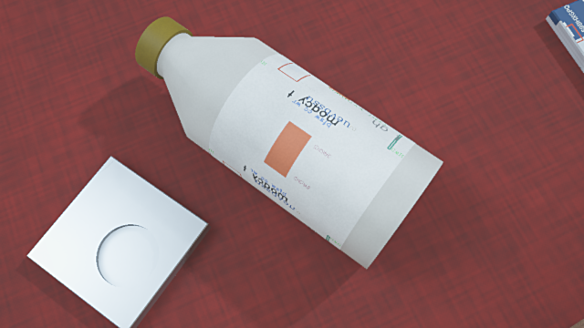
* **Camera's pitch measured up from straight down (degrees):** 19°
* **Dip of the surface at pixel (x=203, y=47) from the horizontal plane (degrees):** 32°
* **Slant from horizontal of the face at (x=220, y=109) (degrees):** 33°
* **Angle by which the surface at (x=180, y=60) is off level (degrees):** 35°
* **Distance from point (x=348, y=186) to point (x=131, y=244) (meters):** 0.120 metres
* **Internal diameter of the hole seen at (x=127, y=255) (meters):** 0.032 metres
